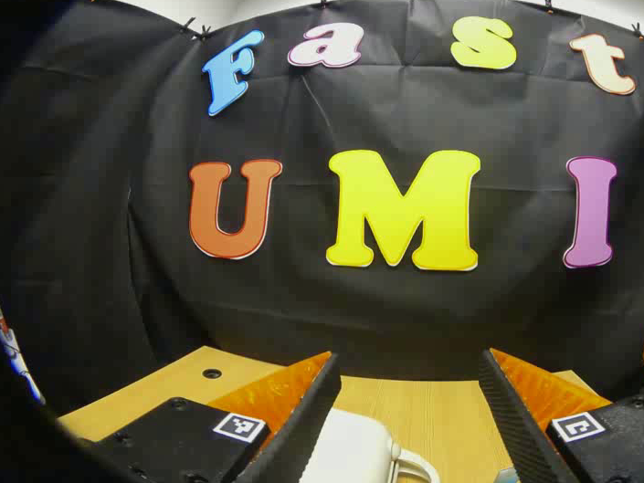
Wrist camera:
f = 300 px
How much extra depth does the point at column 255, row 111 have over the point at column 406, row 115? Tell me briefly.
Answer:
Looks like 148 mm.
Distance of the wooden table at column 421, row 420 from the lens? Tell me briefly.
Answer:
Somewhere near 469 mm.
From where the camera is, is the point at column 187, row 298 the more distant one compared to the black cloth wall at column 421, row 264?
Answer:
yes
